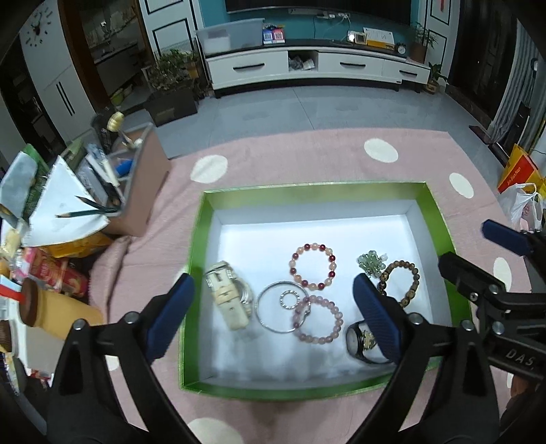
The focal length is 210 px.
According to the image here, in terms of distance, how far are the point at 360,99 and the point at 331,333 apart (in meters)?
1.669

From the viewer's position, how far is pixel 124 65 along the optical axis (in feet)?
6.134

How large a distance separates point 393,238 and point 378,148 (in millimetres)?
198

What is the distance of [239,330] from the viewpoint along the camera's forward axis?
206mm

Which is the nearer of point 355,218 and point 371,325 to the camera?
point 371,325

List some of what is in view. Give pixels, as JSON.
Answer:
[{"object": "small silver ring", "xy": [290, 300]}]

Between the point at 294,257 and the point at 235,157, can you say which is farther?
the point at 235,157

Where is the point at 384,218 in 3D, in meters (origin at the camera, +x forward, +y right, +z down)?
(0.267, 0.157, 0.003)

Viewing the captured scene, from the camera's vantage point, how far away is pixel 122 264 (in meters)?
0.260

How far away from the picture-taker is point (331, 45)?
3.819 feet

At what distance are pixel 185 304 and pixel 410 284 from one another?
0.819 ft

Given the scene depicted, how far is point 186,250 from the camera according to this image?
0.268 meters

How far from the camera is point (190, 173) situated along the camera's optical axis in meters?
0.351

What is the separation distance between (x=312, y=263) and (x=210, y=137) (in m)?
1.146

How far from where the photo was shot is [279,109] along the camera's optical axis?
1284mm

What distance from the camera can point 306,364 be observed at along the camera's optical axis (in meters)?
0.179

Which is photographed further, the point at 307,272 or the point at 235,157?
the point at 235,157

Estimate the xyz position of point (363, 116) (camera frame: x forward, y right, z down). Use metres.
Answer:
(1.200, 0.606, -0.665)
